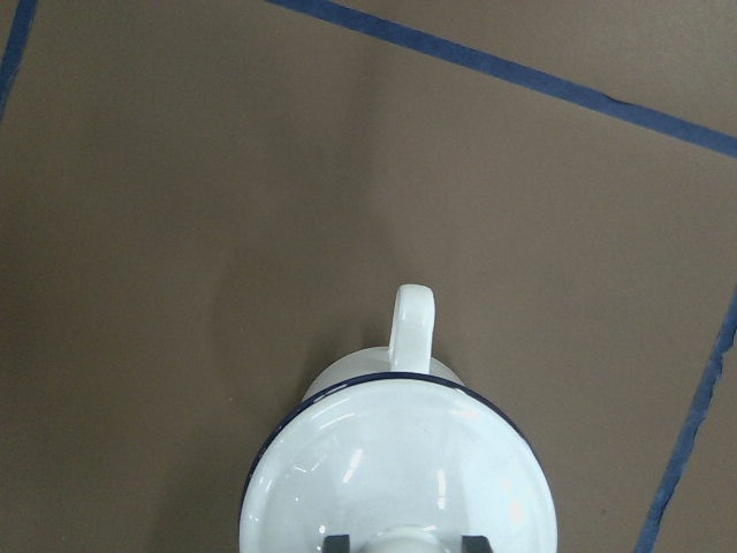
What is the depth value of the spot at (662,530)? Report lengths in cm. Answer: 28.3 cm
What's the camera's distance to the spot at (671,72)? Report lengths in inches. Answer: 10.5 in
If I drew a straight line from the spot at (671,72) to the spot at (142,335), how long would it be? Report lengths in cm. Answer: 30.1 cm
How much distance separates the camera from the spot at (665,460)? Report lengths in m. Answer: 0.281 m
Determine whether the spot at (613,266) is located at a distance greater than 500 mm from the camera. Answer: No
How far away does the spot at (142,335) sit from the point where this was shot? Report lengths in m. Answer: 0.280 m
